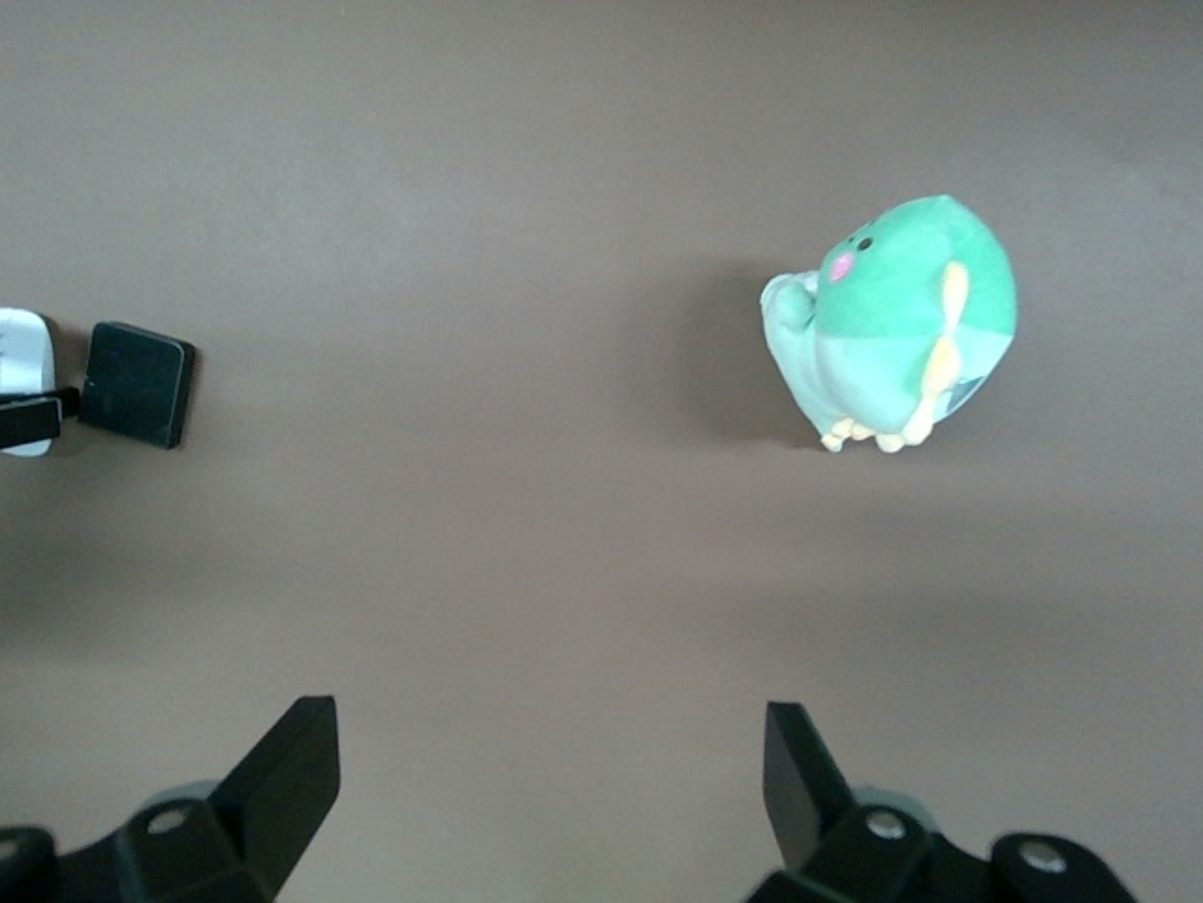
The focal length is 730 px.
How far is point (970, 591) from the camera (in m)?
0.572
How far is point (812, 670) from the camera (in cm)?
58.6
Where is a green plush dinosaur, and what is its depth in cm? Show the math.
Location: (903, 330)
Endpoints: (848, 238), (951, 413)
Size in the image = √((951 − 848)² + (413 − 238)²) = 203 px
Physical size ≈ 11.0 cm
Depth = focal length × physical size ÷ size in the image = 730 × 11.0 ÷ 203 = 39.6 cm
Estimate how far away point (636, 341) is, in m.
0.548
